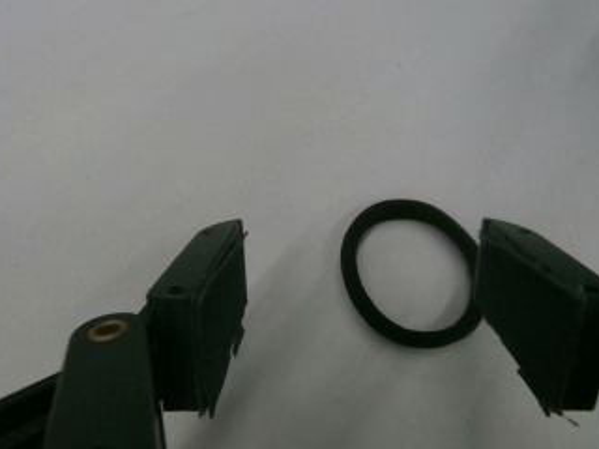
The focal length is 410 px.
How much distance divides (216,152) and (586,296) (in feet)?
0.394

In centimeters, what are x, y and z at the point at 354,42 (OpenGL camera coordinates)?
(2.4, 7.8, -17.3)

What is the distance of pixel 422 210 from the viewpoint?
0.447ft

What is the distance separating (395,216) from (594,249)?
68 mm

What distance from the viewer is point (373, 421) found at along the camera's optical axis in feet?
0.362

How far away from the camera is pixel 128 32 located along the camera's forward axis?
6.86 inches

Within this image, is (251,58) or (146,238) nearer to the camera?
(146,238)

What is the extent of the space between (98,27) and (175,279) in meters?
0.154

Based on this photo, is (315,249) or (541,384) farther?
(315,249)

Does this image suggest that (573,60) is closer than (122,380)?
No

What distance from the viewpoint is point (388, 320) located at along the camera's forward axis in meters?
0.120

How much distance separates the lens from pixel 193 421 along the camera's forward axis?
0.111 m

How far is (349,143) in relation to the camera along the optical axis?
0.493 feet

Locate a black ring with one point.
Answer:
(410,274)

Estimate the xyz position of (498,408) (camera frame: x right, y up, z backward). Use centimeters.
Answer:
(5.6, -5.2, -11.1)

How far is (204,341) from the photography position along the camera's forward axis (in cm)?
6.9

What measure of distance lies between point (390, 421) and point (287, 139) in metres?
0.099

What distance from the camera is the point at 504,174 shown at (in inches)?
5.69
